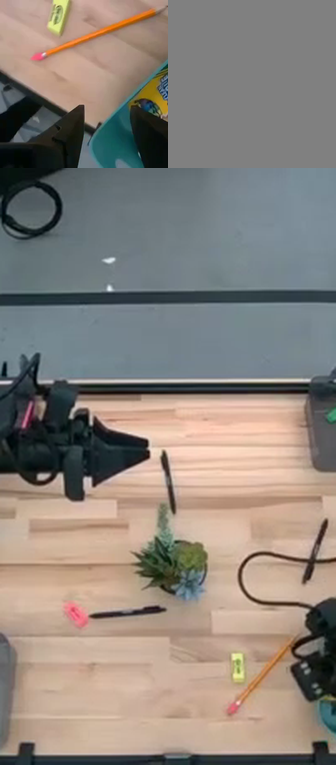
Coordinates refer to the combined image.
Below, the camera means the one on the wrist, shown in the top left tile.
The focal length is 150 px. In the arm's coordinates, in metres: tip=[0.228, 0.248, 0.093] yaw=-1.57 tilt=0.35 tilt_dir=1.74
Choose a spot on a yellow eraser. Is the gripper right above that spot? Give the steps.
Yellow eraser: pixel (59, 16)
Where the gripper would land: (130, 67)
Gap right in the picture ~ -0.099 m
Gap up in the picture ~ 0.063 m
Picture right, in the arm's axes = (cos(yaw), sin(yaw)) = (cos(-1.57), sin(-1.57)) = (0.001, -1.000)
Picture up, in the arm's axes = (-sin(yaw), cos(yaw)) = (1.000, 0.001)
Move = gap right * picture right + gap up * picture up = -0.099 * (0.001, -1.000) + 0.063 * (1.000, 0.001) = (0.063, 0.099) m
Goal = tip + move = (0.228, 0.248) + (0.063, 0.099) = (0.291, 0.347) m
Distance to move = sqrt(0.063**2 + 0.099**2) = 0.117 m
Lined up (within 0.02 m)? 0.117 >= 0.02, so no
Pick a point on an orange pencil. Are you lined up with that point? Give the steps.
Orange pencil: pixel (98, 32)
Where the gripper would land: (130, 67)
Gap right in the picture ~ -0.043 m
Gap up in the picture ~ 0.044 m
Picture right, in the arm's axes = (cos(yaw), sin(yaw)) = (cos(-1.57), sin(-1.57)) = (0.001, -1.000)
Picture up, in the arm's axes = (-sin(yaw), cos(yaw)) = (1.000, 0.001)
Move = gap right * picture right + gap up * picture up = -0.043 * (0.001, -1.000) + 0.044 * (1.000, 0.001) = (0.044, 0.043) m
Goal = tip + move = (0.228, 0.248) + (0.044, 0.043) = (0.272, 0.291) m
Distance to move = sqrt(0.044**2 + 0.043**2) = 0.062 m
Lined up (within 0.02 m)? 0.062 >= 0.02, so no
